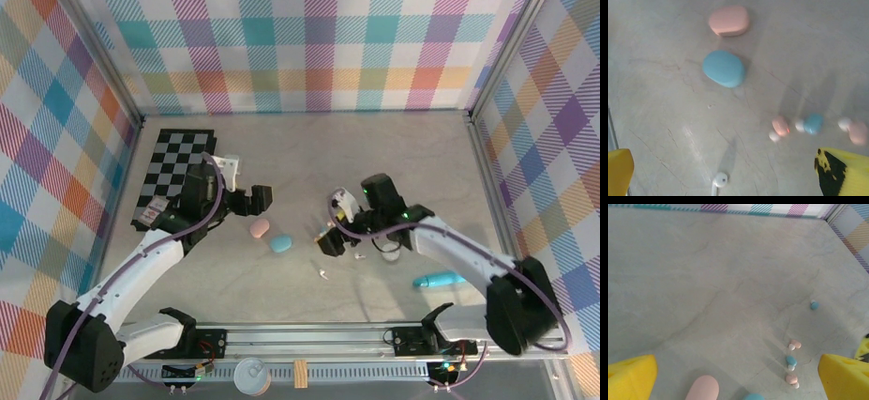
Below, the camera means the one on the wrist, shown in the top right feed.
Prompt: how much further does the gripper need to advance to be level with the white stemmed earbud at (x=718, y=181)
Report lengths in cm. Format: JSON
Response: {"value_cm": 7.4}

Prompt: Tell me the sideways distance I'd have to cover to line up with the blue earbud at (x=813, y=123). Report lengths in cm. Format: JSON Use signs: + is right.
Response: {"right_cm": 9.5}

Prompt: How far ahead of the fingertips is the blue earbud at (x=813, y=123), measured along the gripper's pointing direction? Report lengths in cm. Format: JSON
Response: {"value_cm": 8.6}

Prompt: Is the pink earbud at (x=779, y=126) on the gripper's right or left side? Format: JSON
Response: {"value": "right"}

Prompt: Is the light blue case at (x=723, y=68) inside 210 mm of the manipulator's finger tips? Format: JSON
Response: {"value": true}

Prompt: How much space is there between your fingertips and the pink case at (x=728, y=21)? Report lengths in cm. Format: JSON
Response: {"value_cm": 21.1}

